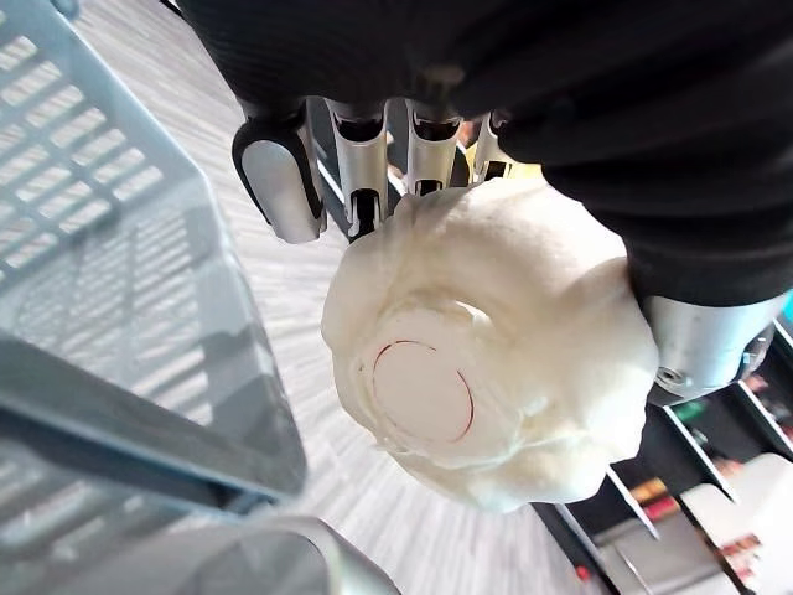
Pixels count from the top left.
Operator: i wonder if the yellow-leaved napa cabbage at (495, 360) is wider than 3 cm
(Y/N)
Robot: Y
